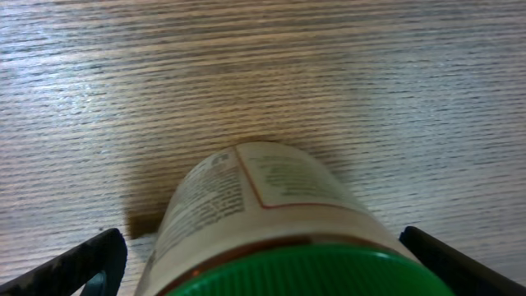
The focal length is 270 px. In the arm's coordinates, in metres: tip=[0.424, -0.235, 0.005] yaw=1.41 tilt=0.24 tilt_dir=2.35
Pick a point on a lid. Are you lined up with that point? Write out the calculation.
Lid: pixel (313, 270)
Where the gripper would land: (255, 217)
Offset right in the picture ≈ 0.004 m
Offset up in the picture ≈ 0.023 m (measured in the arm's xy plane; from this camera angle, the point appears below the landing spot)
Picture right, in the arm's axes = (cos(yaw), sin(yaw)) = (cos(1.41), sin(1.41)) = (0.160, 0.987)
Picture up, in the arm's axes = (-sin(yaw), cos(yaw)) = (-0.987, 0.160)
Move = offset right × picture right + offset up × picture up = 0.004 × (0.160, 0.987) + 0.023 × (-0.987, 0.160) = (-0.022, 0.008) m
New position = tip + move = (0.424, -0.235) + (-0.022, 0.008) = (0.402, -0.227) m
Distance to move = √((-0.022)² + 0.008²) = 0.023 m
Lined up (within 0.02 m)? 0.023 ≥ 0.02, so no
